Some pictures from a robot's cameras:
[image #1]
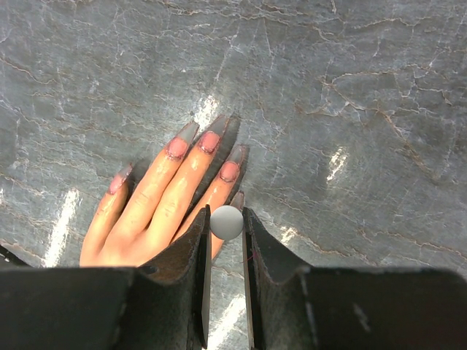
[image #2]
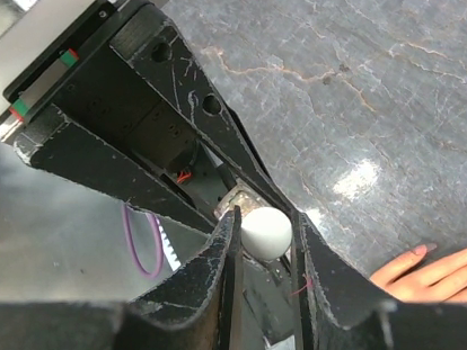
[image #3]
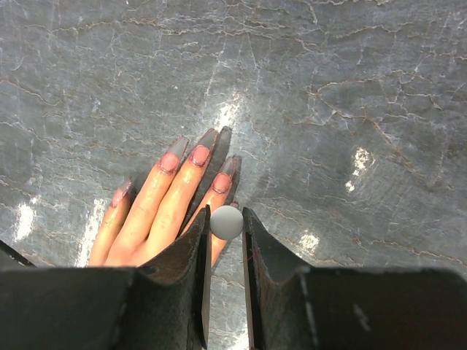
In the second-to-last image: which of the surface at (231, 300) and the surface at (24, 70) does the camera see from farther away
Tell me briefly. the surface at (24, 70)
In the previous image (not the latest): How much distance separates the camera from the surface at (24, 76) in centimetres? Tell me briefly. It's 15.6 cm away.
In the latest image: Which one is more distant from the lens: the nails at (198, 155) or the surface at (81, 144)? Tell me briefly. The surface at (81, 144), I'd say.
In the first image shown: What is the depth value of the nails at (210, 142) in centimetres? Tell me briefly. It's 16.4 cm away.
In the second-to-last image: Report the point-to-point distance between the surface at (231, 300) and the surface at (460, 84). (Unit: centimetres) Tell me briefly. Roughly 48.8 cm in a straight line.
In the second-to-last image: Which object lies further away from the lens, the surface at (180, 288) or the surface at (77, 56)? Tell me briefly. The surface at (77, 56) is further.
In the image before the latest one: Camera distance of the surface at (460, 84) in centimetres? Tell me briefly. Estimated at 47.9 cm.
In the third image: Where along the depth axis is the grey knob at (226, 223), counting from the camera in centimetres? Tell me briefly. It's about 12.7 cm away.
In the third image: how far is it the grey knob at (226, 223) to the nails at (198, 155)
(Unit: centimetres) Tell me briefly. Around 5.7 cm.
